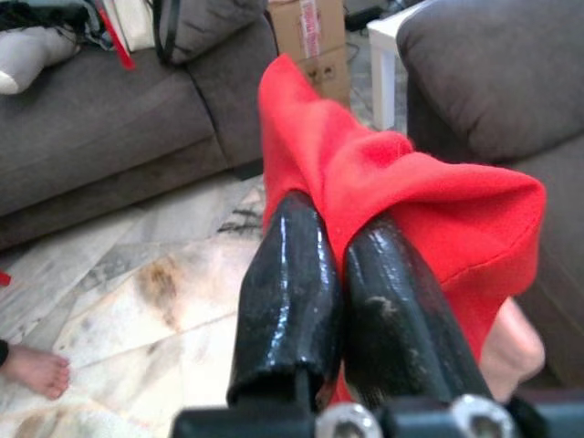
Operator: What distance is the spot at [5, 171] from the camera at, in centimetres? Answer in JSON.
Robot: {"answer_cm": 86.4}
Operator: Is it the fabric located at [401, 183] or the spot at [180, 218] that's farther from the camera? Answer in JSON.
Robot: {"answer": "spot at [180, 218]"}
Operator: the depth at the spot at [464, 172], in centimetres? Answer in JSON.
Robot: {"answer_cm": 7.5}
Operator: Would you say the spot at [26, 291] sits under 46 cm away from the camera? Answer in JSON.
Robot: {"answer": false}
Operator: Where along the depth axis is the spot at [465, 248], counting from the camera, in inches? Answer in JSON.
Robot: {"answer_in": 3.2}
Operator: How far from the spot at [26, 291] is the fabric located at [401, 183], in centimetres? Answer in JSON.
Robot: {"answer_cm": 124.2}
